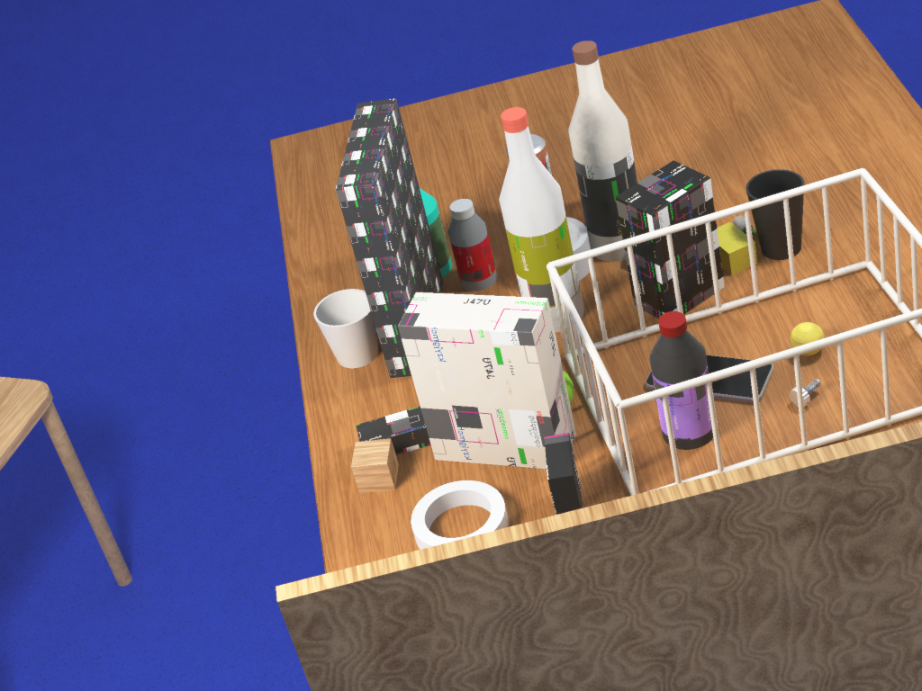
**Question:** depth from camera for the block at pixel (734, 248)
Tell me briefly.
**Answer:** Looks like 2.17 metres.

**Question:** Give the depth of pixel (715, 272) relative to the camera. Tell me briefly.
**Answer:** Roughly 2.09 metres from the viewpoint.

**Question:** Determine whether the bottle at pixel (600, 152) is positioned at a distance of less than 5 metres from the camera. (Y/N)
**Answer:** Y

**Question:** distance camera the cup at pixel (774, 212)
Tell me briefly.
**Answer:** Depth: 2.14 metres.

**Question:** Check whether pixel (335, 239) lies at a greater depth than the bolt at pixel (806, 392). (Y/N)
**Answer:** Y

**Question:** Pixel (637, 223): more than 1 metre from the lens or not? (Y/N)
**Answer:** Y

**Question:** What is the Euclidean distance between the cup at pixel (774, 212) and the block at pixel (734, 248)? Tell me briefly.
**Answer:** Estimated: 0.07 metres.

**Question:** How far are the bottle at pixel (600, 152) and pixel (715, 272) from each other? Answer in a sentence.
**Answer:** That's roughly 0.21 metres.

